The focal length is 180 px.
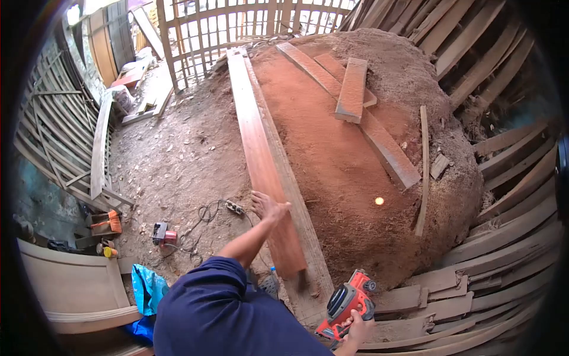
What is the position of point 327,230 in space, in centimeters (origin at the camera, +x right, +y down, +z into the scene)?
(19.3, 27.6, 92.5)

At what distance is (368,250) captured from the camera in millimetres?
943

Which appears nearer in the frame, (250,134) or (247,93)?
(250,134)

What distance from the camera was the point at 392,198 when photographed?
2.716 ft

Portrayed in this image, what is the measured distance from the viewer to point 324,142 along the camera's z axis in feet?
3.077

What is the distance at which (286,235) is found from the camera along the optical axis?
637 mm

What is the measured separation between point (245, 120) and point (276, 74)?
0.596 m

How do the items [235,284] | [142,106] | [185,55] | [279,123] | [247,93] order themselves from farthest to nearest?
[142,106] > [185,55] > [279,123] > [247,93] > [235,284]

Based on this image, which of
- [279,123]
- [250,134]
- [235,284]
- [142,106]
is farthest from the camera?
[142,106]

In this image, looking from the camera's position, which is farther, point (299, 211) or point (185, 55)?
point (185, 55)

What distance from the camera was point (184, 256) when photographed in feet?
4.187

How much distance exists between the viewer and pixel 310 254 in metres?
0.655

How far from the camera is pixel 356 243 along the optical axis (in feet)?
3.019

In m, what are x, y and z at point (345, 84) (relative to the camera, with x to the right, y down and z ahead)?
(0.313, -0.536, 0.918)

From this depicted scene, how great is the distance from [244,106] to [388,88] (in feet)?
2.926

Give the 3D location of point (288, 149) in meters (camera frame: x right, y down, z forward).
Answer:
(-0.016, -0.164, 1.037)

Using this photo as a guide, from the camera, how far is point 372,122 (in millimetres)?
857

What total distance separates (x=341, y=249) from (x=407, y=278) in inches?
26.90

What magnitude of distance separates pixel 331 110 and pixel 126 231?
6.933 ft

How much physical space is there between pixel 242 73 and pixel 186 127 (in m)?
1.138

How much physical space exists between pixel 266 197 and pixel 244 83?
0.779 meters

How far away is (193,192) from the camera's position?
5.003ft

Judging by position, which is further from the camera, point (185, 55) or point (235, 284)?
point (185, 55)
